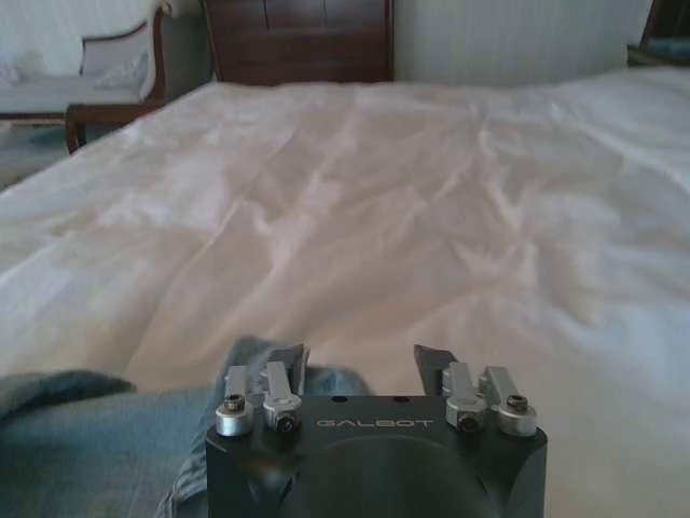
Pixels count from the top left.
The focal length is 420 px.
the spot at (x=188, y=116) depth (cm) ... 104.5
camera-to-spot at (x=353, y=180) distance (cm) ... 66.3
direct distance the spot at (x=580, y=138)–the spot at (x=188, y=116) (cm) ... 88.6
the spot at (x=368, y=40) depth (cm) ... 253.7
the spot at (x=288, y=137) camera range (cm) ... 84.7
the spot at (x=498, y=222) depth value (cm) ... 54.5
